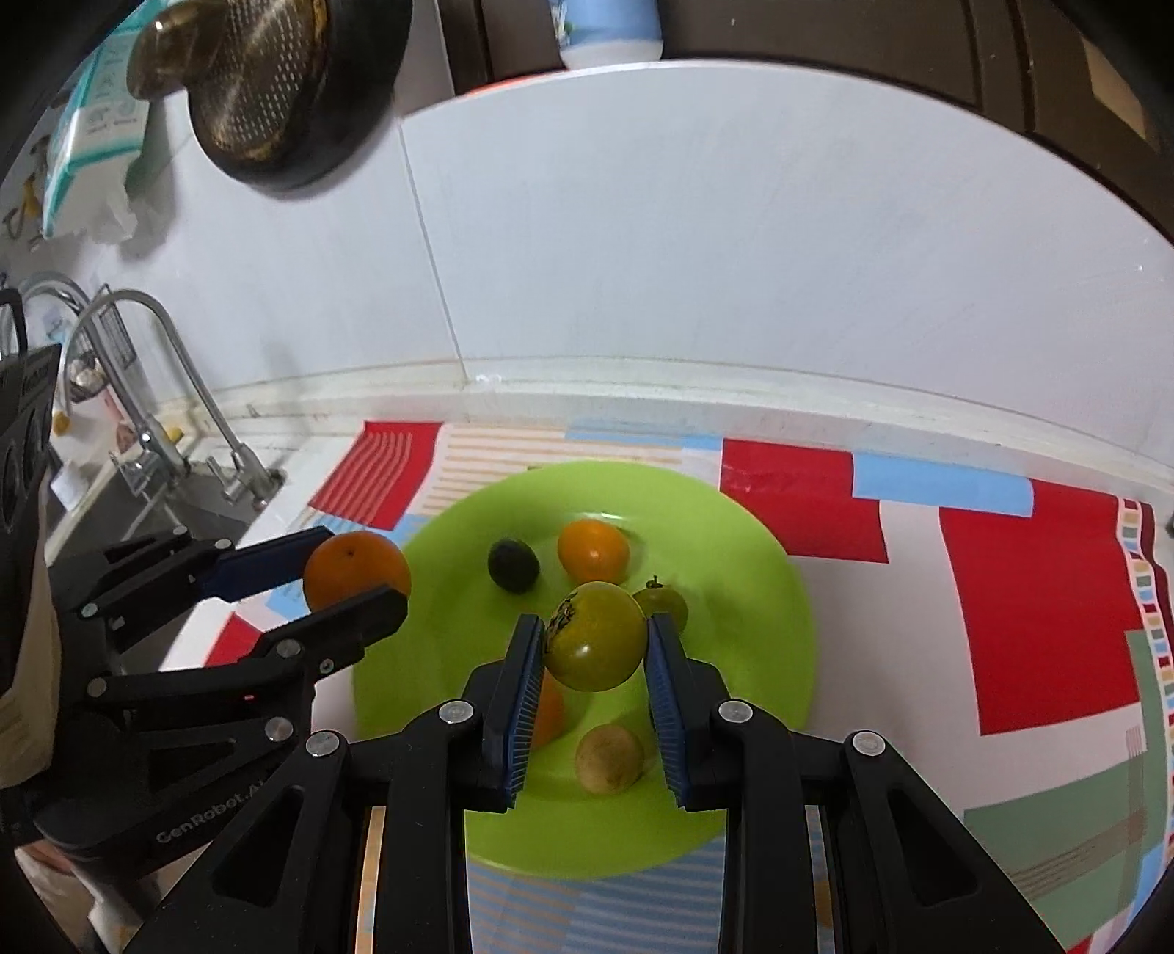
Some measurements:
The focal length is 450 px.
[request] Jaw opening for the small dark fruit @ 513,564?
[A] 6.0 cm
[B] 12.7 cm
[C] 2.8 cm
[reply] C
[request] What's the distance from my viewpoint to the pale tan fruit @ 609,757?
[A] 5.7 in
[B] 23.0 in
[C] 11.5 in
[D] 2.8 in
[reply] A
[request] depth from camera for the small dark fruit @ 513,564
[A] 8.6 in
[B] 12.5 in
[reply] A
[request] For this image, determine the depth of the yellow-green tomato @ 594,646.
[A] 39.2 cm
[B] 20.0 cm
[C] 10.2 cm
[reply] C
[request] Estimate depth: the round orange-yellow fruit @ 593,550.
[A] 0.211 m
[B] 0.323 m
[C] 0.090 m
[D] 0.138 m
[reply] A
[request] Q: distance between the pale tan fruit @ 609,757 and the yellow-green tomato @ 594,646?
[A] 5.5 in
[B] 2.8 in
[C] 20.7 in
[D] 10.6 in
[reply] B
